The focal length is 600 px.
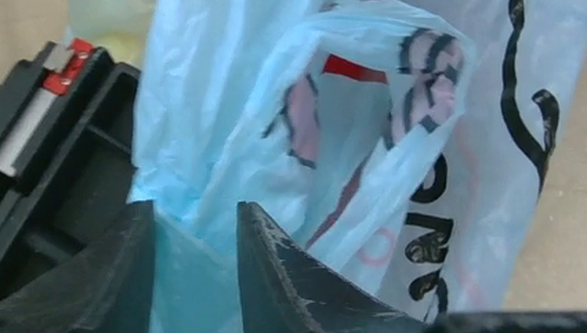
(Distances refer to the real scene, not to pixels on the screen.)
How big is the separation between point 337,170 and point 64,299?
0.117 metres

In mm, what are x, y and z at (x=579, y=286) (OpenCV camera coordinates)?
(127, 53, 298)

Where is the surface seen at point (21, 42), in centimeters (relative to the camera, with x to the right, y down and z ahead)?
(-16.9, -7.7, 34.7)

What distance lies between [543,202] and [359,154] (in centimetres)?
14.3

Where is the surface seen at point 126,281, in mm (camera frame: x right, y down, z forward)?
(-26, 18, 93)

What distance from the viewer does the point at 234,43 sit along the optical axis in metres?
0.154

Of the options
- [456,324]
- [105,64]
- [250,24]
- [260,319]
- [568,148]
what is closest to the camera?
[456,324]

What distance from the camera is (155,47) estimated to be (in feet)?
0.493

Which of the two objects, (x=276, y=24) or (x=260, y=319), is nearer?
(x=260, y=319)

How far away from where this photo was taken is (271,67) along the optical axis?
15.8 centimetres

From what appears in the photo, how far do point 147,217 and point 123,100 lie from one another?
0.253ft

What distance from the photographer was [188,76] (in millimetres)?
150

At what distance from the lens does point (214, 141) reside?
0.155 metres

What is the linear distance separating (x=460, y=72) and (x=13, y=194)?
140 millimetres

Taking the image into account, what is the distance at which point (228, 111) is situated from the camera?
0.511 feet

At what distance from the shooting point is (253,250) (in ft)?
0.366

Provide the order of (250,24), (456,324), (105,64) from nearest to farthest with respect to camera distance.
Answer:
(456,324) → (250,24) → (105,64)

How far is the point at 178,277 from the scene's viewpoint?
152 millimetres

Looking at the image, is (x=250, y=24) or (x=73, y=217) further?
(x=73, y=217)

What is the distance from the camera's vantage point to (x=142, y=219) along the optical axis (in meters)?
0.124

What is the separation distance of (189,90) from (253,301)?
0.063 m

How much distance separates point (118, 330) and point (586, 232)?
0.264 metres

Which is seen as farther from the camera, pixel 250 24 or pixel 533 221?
pixel 533 221
